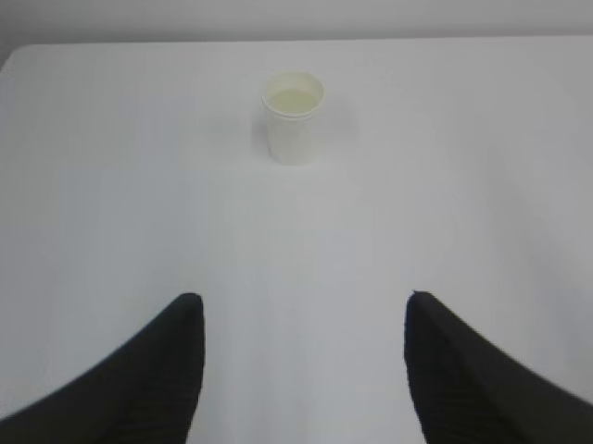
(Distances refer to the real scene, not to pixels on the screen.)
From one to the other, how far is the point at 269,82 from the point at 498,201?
0.911 feet

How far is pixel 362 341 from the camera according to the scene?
390 mm

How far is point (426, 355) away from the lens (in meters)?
0.104

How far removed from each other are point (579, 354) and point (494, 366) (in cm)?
37.5

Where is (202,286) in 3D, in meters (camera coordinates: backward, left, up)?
(-0.422, 0.087, -0.073)

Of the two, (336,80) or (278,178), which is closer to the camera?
(278,178)

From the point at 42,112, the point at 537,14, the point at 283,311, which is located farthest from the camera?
the point at 537,14

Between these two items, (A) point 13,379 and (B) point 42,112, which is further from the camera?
(B) point 42,112

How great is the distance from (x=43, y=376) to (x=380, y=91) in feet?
1.618

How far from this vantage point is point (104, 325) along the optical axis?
0.396m

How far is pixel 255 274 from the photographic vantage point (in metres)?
0.430

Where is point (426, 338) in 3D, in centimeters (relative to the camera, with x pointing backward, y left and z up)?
(-10.5, -3.0, -3.0)

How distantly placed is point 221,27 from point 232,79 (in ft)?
0.385

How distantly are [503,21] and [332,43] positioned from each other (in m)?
0.269

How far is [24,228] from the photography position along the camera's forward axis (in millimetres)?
461

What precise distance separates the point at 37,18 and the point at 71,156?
10.82 inches

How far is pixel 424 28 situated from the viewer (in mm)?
709

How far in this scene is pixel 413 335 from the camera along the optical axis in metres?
0.112

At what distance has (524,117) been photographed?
57.9 cm

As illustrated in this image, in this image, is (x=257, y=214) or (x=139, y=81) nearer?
(x=257, y=214)

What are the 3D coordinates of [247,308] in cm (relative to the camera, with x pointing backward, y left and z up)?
(-40.8, 4.4, -9.1)

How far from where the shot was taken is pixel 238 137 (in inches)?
21.65

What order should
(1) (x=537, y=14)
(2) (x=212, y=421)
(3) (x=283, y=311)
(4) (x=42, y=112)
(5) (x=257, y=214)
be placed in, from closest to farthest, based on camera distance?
1. (2) (x=212, y=421)
2. (3) (x=283, y=311)
3. (5) (x=257, y=214)
4. (4) (x=42, y=112)
5. (1) (x=537, y=14)
